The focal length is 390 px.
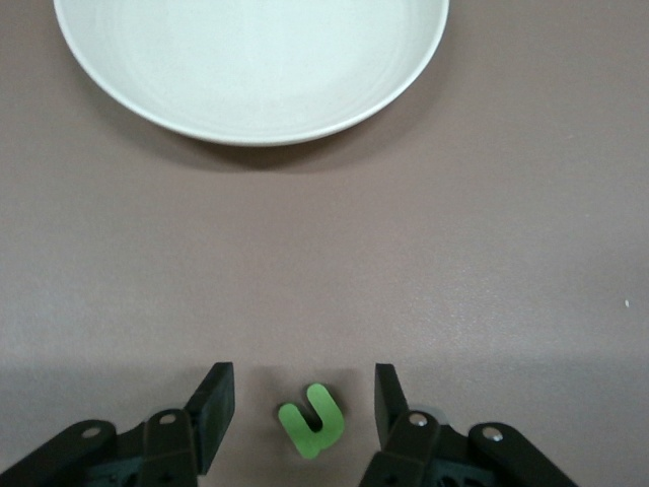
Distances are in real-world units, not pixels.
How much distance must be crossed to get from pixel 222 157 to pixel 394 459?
0.525 ft

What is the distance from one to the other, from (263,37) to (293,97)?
0.043m

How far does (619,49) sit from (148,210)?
28.7cm

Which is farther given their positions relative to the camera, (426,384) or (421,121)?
(421,121)

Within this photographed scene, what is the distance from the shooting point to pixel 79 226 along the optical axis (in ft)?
0.605

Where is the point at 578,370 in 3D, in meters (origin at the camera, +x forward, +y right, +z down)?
(0.184, 0.119, 0.058)

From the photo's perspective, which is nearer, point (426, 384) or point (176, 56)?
point (426, 384)

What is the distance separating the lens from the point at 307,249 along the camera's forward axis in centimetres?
19.0

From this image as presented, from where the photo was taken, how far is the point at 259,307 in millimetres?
181

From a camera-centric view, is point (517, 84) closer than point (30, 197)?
No

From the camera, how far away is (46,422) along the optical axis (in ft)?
0.530

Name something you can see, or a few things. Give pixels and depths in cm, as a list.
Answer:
- lone green letter (330, 421): 16.5 cm

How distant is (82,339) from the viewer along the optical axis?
6.74 inches

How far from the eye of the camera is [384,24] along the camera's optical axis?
223 mm

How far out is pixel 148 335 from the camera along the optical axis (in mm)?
174

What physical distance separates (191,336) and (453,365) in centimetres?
12.0

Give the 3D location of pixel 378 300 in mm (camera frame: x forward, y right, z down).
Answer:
(186, 24, 25)

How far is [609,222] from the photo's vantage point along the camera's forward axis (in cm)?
20.6
